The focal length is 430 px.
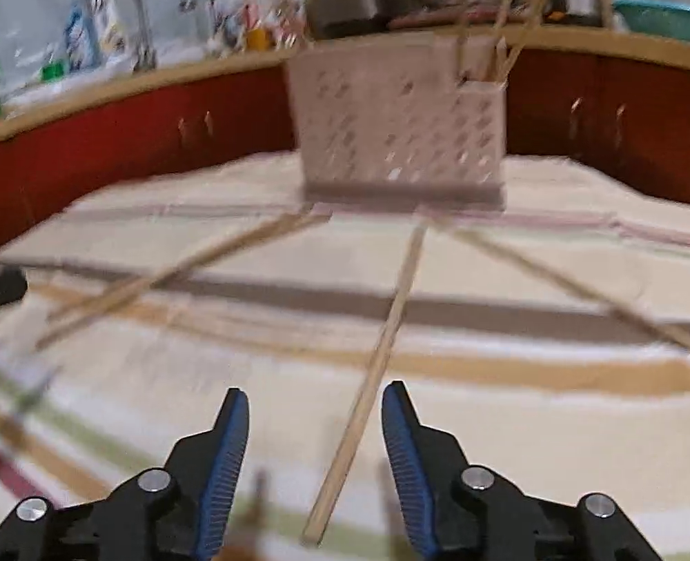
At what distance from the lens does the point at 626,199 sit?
13.55 inches

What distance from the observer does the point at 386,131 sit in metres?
0.329

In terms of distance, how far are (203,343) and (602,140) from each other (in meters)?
0.670

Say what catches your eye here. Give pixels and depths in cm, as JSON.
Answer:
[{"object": "pink perforated utensil basket", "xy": [401, 132], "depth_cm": 32.5}]

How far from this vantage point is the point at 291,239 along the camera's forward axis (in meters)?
0.329

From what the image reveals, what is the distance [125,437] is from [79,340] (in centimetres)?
10.6

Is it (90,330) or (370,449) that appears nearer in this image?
(370,449)

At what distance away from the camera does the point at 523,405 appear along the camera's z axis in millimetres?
160

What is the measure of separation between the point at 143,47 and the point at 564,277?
134.7 centimetres

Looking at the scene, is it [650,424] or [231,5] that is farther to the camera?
[231,5]

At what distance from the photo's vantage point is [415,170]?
0.342 meters

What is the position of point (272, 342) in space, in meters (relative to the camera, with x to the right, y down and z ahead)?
(-0.038, 0.032, 0.216)

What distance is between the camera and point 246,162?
646 millimetres

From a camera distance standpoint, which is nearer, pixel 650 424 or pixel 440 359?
pixel 650 424

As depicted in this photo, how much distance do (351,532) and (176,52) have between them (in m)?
1.568

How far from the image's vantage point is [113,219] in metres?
0.450

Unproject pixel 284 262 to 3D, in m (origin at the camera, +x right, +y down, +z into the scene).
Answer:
(-0.042, -0.013, 0.295)

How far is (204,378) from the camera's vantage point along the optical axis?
0.195m
